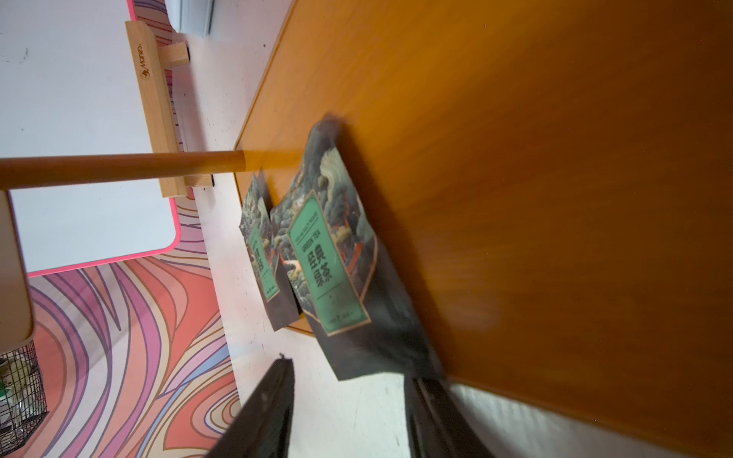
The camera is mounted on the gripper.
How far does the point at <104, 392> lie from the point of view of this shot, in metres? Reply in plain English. Along the camera's viewing axis, the point at <104, 392> is 0.480 m out.
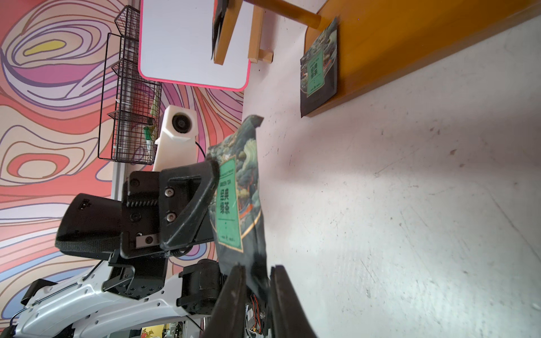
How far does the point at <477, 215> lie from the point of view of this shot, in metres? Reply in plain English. Along the camera's viewing axis, the point at <477, 215> is 0.112 m out.
